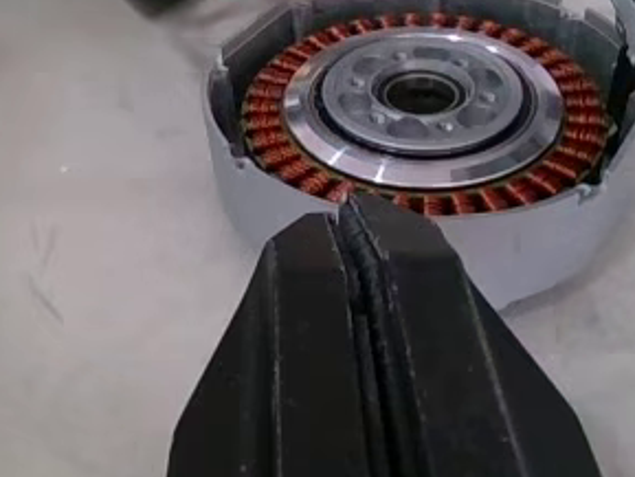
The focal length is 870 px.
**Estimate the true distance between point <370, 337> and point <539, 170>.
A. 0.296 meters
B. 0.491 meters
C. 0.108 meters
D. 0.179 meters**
C.

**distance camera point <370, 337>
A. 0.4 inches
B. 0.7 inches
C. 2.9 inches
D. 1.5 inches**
C.

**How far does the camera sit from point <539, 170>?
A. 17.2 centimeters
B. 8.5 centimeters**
A.

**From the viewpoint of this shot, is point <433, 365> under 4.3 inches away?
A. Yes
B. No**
A.

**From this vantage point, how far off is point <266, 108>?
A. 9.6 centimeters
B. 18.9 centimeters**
B.

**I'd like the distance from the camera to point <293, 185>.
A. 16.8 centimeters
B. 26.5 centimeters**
A.

